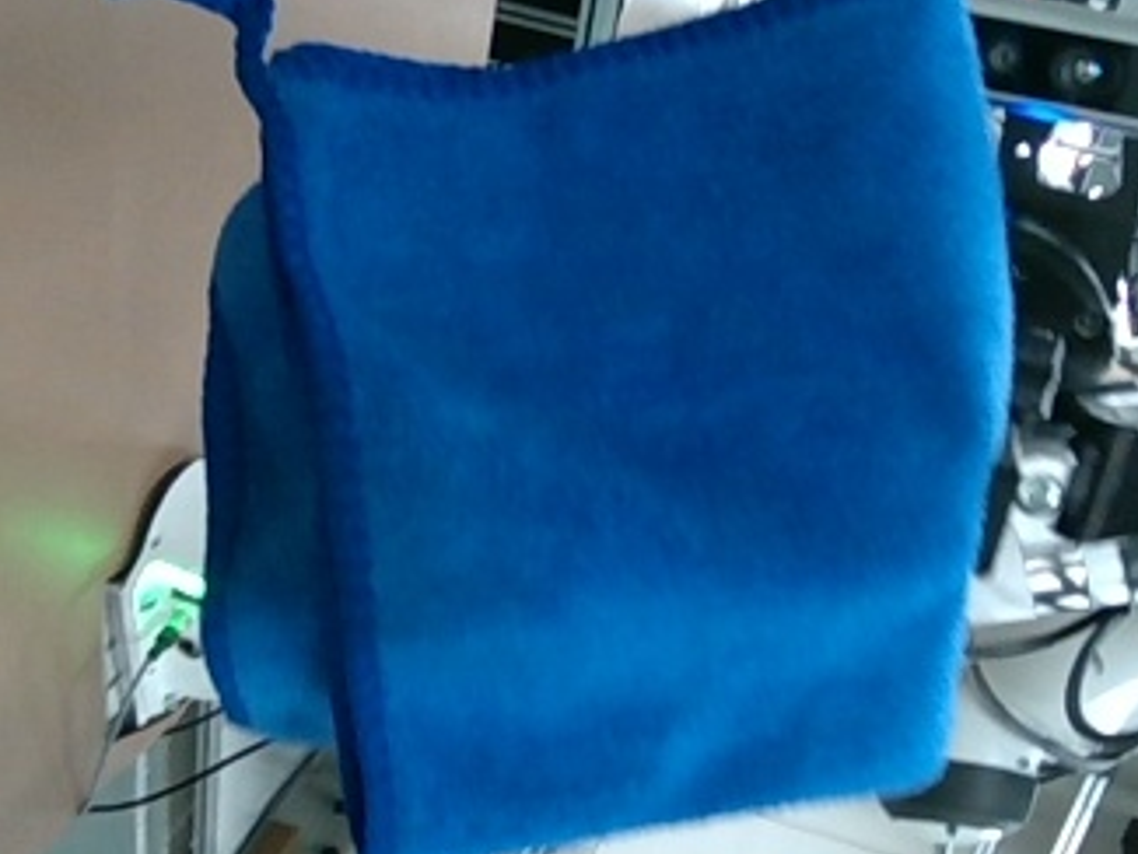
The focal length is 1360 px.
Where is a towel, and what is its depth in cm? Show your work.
Pixel: (607, 407)
Opposite edges: (203, 426), (1009, 301)
Apparent span = sqrt((1009 - 203)^2 + (426 - 301)^2) = 816 px
Real span: about 14.5 cm
Depth = focal length * real span / apparent span = 1360 * 14.5 / 816 = 24.2 cm
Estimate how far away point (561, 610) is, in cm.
23.8
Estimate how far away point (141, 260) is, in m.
0.940
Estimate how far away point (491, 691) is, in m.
0.238
